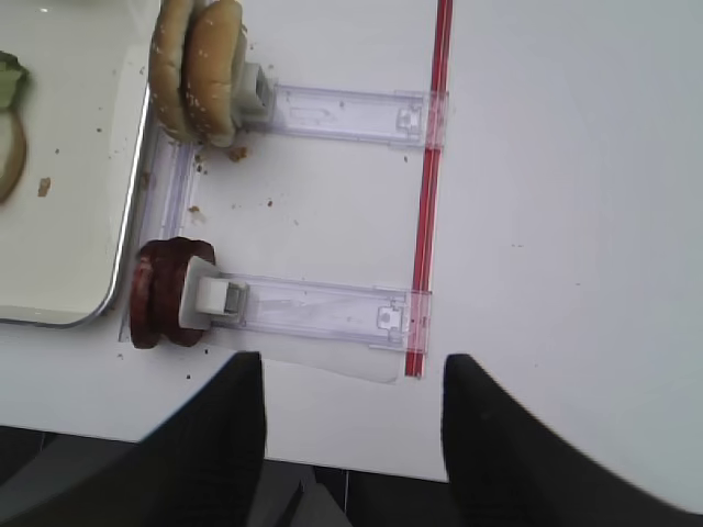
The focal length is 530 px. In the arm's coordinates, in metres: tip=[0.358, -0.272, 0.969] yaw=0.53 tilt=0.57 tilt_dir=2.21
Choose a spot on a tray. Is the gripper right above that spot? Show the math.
Tray: pixel (84, 49)
Where the gripper would land: (375, 365)
Gap right in the picture: about -0.200 m
Gap up in the picture: about 0.213 m
Picture right, in the arm's axes = (cos(yaw), sin(yaw)) = (cos(0.53), sin(0.53)) = (0.863, 0.506)
Picture up, in the arm's axes = (-sin(yaw), cos(yaw)) = (-0.506, 0.863)
Move = gap right * picture right + gap up * picture up = -0.200 * (0.863, 0.506) + 0.213 * (-0.506, 0.863) = (-0.280, 0.083) m
New position = tip + move = (0.358, -0.272) + (-0.280, 0.083) = (0.078, -0.189) m
Distance to move = sqrt((-0.280)^2 + 0.083^2) = 0.292 m
Lined up (within 0.02 m)? 0.292 >= 0.02, so no
